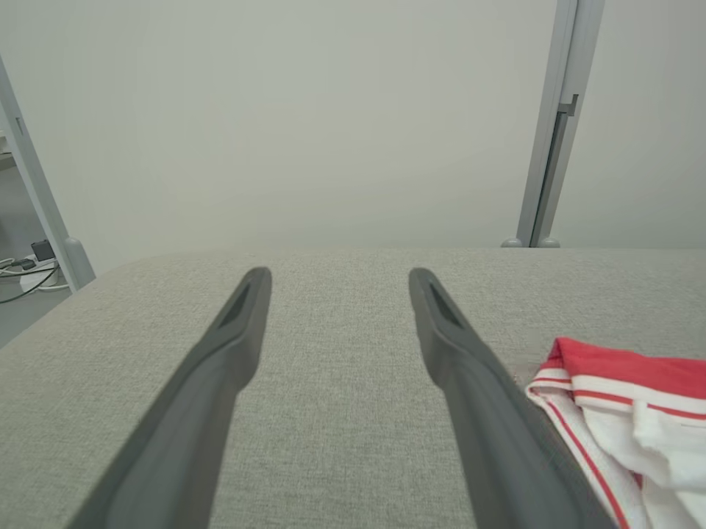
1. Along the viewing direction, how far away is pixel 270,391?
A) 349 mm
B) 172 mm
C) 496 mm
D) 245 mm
D
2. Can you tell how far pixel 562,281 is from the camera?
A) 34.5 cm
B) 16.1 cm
A
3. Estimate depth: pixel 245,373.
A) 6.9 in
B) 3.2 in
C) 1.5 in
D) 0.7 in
B
